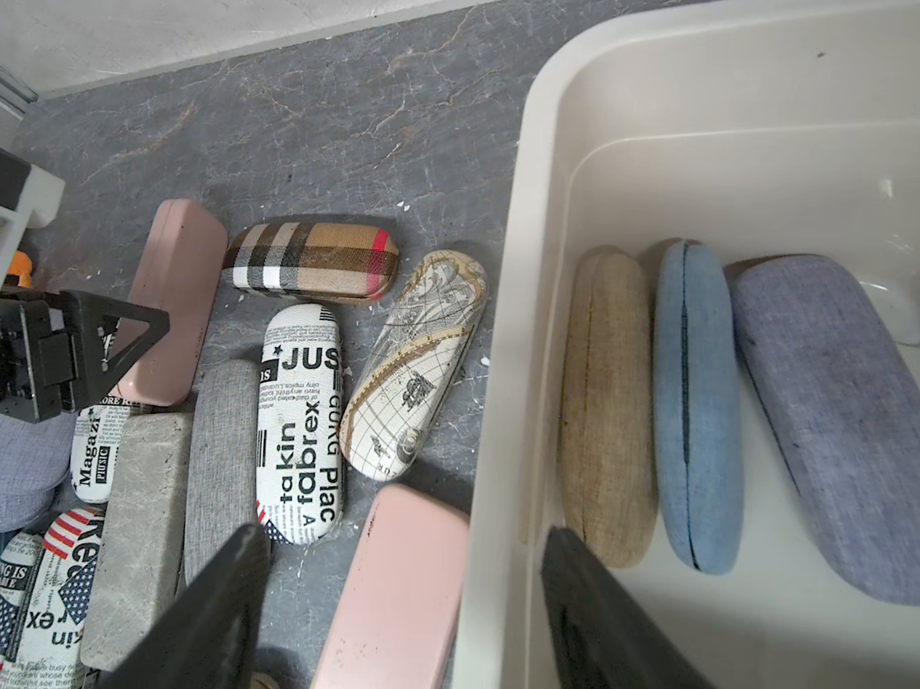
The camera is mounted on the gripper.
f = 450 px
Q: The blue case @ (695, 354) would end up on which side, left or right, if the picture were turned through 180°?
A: Left.
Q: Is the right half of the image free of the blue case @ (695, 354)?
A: No.
